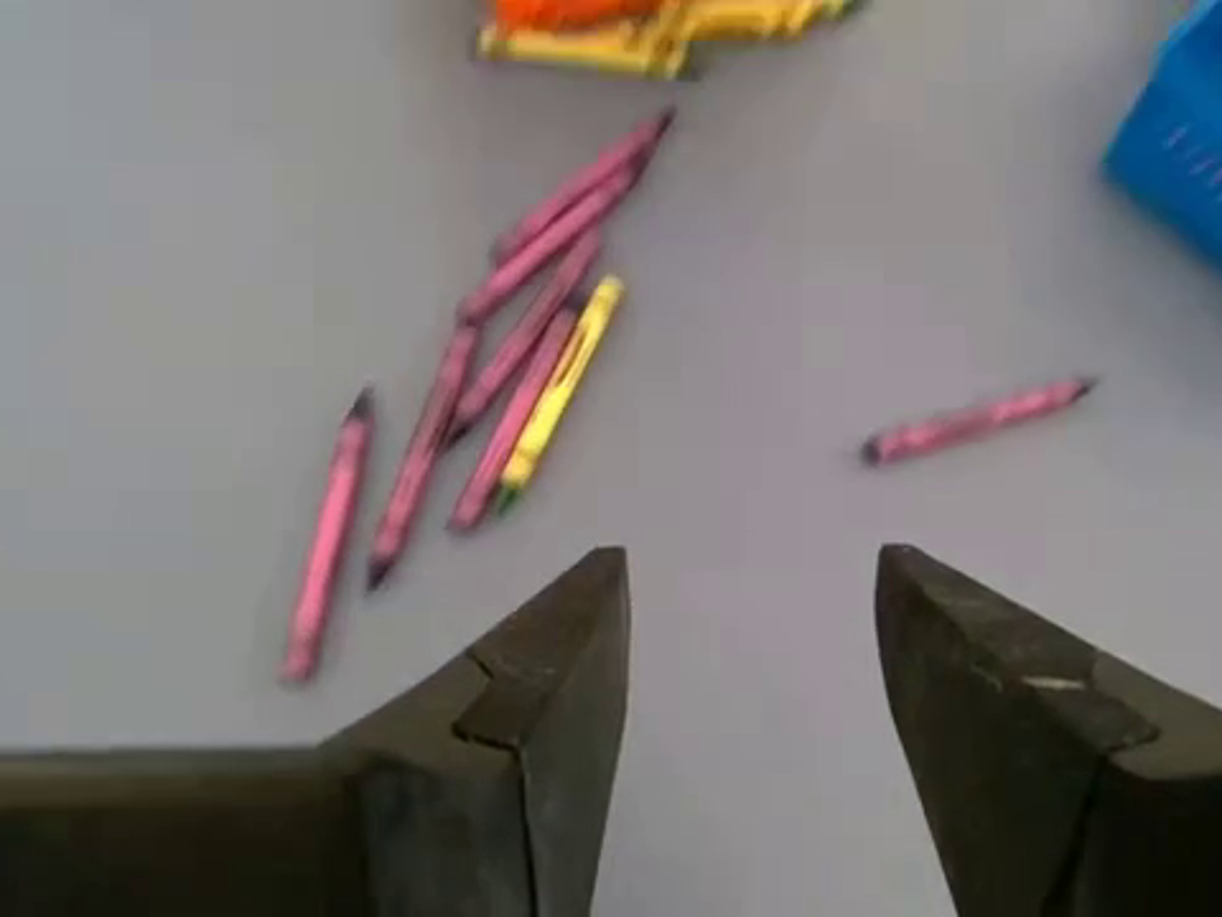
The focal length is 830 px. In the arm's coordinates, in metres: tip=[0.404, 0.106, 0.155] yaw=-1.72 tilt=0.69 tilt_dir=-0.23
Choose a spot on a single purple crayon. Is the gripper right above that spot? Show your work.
Single purple crayon: pixel (971, 419)
Where the gripper would land: (676, 678)
Error right in the picture ≈ 0.102 m
Error up in the picture ≈ 0.088 m
Picture right, in the arm's axes = (cos(yaw), sin(yaw)) = (cos(-1.72), sin(-1.72)) = (-0.149, -0.989)
Picture up, in the arm's axes = (-sin(yaw), cos(yaw)) = (0.989, -0.149)
Move = error right × picture right + error up × picture up = 0.102 × (-0.149, -0.989) + 0.088 × (0.989, -0.149) = (0.072, -0.114) m
Goal = tip + move = (0.404, 0.106) + (0.072, -0.114) = (0.476, -0.008) m
Distance to move = √(0.072² + (-0.114)²) = 0.135 m
Lined up (within 0.02 m)? 0.135 ≥ 0.02, so no
